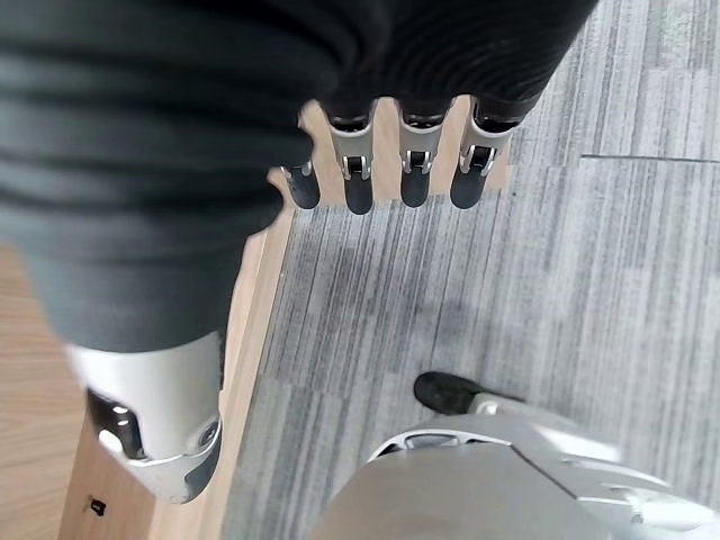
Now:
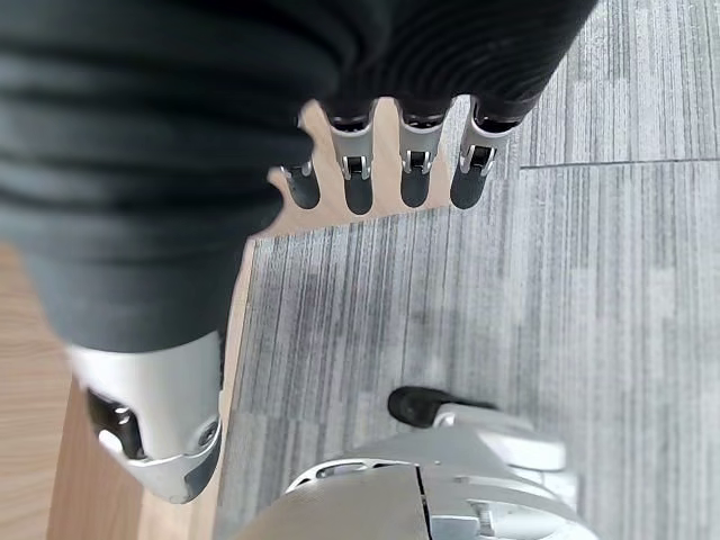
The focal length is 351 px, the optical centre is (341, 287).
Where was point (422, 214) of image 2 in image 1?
hidden
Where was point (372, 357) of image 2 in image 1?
[402, 338]
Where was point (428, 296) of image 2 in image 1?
[466, 282]
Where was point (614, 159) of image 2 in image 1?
[685, 155]
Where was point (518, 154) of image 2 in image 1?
[580, 141]
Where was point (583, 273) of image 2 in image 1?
[636, 274]
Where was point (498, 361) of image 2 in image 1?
[534, 356]
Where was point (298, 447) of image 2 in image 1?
[320, 418]
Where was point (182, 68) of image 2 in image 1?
on the gripper
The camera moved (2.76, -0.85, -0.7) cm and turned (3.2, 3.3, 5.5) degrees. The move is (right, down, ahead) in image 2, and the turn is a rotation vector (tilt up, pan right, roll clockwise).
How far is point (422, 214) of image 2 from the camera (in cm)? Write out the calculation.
Same point in image 1: hidden, so can't triangulate
Depth ≈ 68.6 cm
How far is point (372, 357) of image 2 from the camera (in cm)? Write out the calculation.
Same point in image 1: (402, 338)
Lens distortion: small
Corrected for the turn = (402, 338) rotated by (-3.2, -3.3, -5.5) degrees = (387, 352)
Shift in x = 387 − 372 = 15 px
Pixels from centre = 387 − 341 = 46 px
Depth = (focal length × move right − pixels from centre × move ahead) ÷ shift = (351 × 2.76 − 46 × (-0.7)) ÷ 15 = (968.76 − (-32.2)) ÷ 15 = 1000.96 ÷ 15 = 66.7 cm
